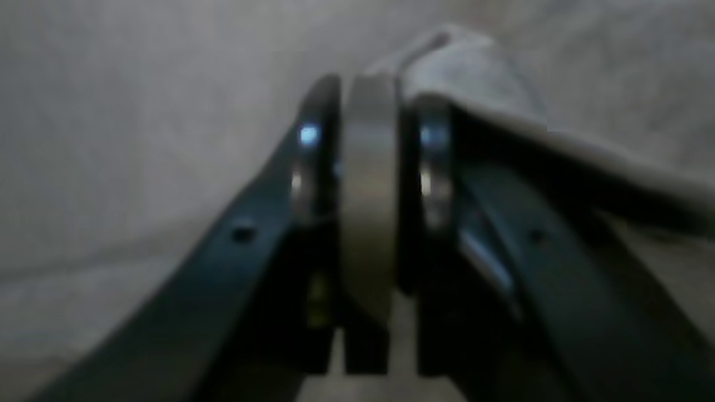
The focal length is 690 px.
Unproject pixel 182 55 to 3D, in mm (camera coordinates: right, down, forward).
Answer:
(-75, -63, 300)

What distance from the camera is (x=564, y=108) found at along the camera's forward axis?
201 millimetres

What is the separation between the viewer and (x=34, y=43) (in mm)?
364

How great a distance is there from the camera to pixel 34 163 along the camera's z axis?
35.1cm

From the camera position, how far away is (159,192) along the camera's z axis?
0.978 feet

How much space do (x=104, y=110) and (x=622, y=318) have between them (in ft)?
0.98

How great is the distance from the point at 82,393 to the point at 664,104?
171 mm

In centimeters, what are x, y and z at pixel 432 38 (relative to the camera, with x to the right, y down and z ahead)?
(2.5, -5.4, 22.6)

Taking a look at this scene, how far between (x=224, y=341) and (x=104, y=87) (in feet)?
0.94

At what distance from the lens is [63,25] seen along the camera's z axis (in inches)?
13.83

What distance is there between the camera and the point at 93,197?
32.0 centimetres

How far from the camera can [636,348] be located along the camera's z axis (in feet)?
0.21

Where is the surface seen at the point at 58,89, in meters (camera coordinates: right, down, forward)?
(-0.149, -0.056, 0.348)

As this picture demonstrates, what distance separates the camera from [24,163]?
0.36m

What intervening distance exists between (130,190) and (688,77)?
23.0cm

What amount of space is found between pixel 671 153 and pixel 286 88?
142 millimetres

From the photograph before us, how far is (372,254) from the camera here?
9.2 centimetres
